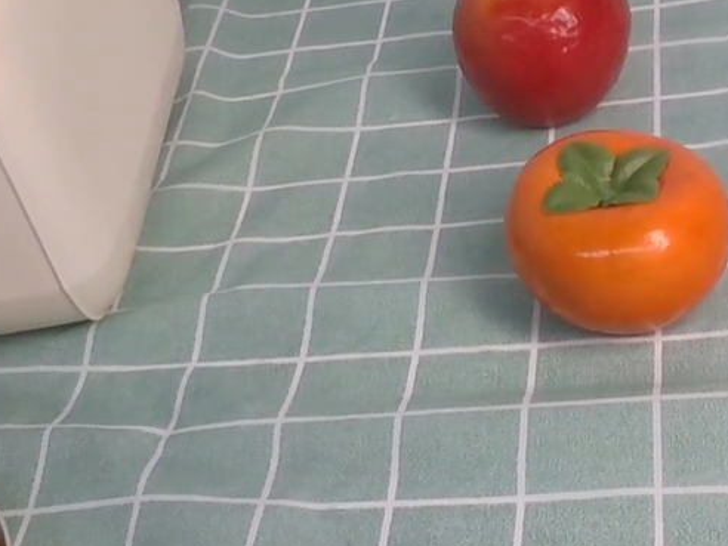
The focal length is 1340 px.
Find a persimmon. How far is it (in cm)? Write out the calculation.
Pixel: (616, 224)
Opposite edges: (618, 129), (618, 333)
Size in pixels = 333 - 129 = 204 px
Actual size ≈ 8.0 cm
Distance from the camera = focal length * actual size / size in pixels = 1340 * 8.0 / 204 = 52.5 cm
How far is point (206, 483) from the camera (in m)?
0.506
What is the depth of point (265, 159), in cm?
65.6
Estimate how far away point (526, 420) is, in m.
0.493
